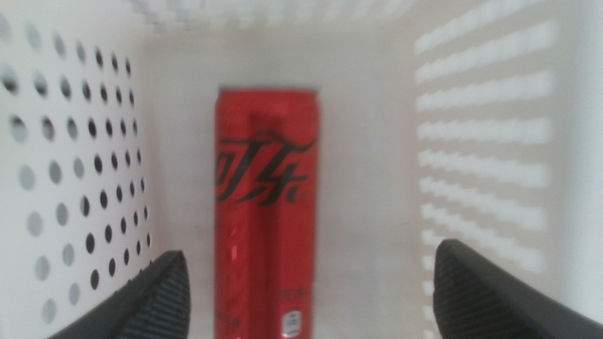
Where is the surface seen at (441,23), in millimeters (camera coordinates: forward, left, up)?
(210, -66, 73)

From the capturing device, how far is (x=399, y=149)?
253 mm

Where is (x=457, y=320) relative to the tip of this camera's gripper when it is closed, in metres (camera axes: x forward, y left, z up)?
(-0.014, -0.033, -0.008)

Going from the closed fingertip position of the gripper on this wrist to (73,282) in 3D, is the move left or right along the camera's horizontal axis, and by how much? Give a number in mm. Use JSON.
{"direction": "left", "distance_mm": 94}

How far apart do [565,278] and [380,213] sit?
4.64 inches

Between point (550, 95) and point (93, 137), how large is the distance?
0.185 m

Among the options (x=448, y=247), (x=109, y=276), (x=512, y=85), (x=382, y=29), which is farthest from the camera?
(x=382, y=29)

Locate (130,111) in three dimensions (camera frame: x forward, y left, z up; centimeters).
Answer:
(22.5, 9.2, 3.1)

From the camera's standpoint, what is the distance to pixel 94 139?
0.622 ft

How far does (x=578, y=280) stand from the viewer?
0.152m

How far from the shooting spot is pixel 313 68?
24.7 cm

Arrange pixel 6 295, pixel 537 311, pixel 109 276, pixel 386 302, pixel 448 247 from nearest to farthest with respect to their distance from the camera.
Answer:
1. pixel 537 311
2. pixel 448 247
3. pixel 6 295
4. pixel 109 276
5. pixel 386 302

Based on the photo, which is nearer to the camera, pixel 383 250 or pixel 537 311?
pixel 537 311

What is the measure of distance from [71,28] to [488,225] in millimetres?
196

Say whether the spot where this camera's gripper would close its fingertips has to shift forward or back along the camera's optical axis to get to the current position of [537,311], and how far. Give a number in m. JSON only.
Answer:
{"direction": "back", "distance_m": 0.040}

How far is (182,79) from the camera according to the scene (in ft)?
0.800

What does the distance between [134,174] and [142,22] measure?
0.078 m

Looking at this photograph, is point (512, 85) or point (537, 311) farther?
point (512, 85)

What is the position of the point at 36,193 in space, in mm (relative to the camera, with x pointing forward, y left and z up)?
(149, 94, -8)

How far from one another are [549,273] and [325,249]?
129mm

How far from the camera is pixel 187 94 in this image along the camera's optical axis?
24.5 cm

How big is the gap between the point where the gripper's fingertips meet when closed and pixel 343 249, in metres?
0.145

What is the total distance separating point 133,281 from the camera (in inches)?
3.85

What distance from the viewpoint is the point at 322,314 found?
0.265 m

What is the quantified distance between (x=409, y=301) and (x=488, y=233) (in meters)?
0.092

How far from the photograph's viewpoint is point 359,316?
26.6 centimetres
